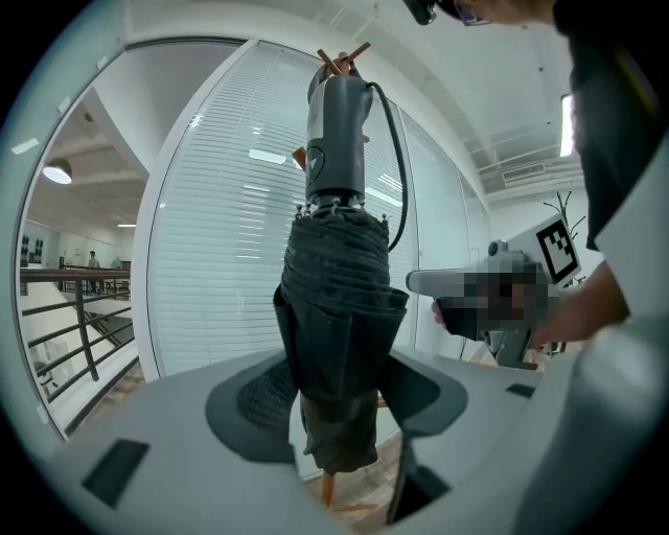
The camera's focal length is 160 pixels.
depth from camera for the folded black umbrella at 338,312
0.071 m.
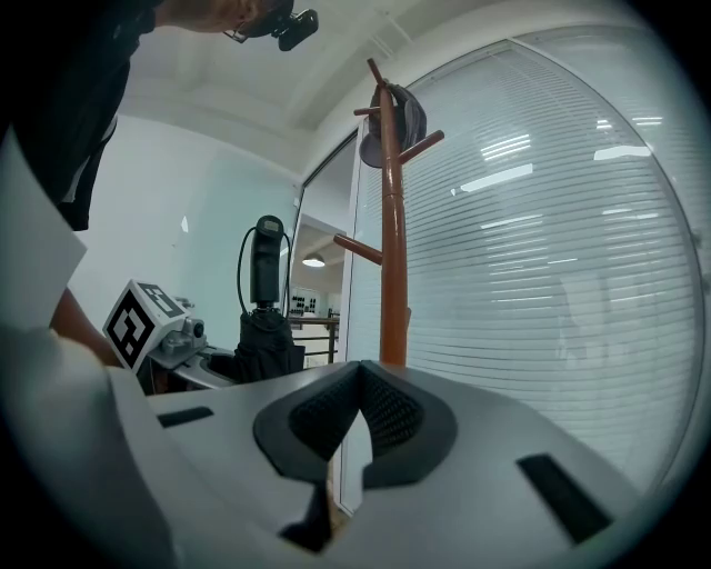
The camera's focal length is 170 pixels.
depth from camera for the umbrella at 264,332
0.142 m.
